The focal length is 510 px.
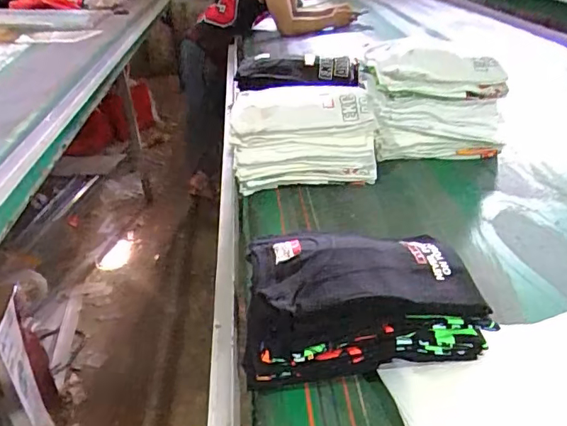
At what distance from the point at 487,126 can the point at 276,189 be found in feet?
1.534

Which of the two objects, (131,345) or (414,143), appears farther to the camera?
(131,345)

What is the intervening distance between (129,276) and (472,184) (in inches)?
65.07

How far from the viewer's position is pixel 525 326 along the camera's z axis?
66.5 cm

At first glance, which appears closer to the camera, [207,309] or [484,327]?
[484,327]

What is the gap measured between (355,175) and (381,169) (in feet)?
0.261

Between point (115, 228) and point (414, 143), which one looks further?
point (115, 228)

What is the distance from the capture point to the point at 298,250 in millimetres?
692

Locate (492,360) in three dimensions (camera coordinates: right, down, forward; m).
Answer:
(0.249, 0.175, 0.612)

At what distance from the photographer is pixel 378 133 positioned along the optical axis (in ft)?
3.682

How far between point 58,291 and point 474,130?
1.868m

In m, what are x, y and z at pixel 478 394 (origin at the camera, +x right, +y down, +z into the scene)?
(0.226, 0.209, 0.594)

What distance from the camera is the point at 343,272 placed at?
2.085ft

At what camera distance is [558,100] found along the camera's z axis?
5.168 feet

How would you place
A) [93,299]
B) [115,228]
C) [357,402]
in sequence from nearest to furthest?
[357,402]
[93,299]
[115,228]

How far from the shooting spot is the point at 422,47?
111.6 cm

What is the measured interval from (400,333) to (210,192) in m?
2.199

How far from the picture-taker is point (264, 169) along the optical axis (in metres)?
1.060

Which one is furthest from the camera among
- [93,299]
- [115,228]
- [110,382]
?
[115,228]

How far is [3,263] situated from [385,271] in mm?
1986

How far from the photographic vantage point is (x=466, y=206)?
0.960 metres

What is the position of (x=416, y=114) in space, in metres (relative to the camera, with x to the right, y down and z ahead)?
(0.285, -0.211, 1.103)

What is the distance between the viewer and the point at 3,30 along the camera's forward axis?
2.513 meters
